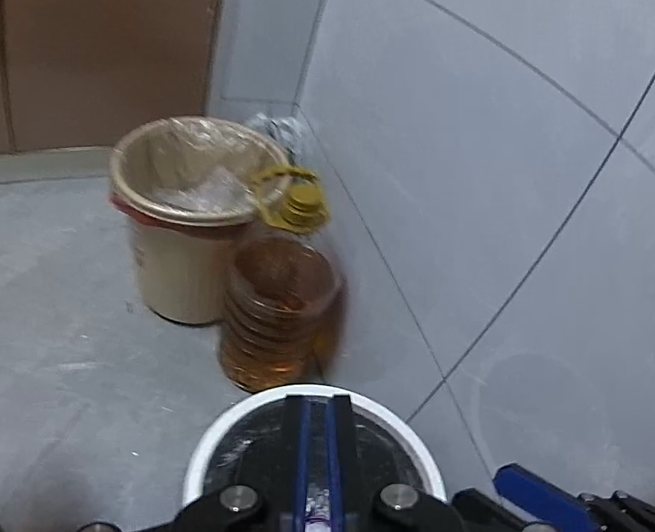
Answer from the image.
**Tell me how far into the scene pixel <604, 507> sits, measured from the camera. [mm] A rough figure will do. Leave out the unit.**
174

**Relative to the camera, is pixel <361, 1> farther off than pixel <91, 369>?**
no

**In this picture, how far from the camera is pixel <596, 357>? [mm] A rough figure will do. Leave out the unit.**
284

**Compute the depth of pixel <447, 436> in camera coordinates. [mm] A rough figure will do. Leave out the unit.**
454

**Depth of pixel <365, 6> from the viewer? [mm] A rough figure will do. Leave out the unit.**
565

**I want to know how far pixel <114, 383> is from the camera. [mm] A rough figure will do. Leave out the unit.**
660

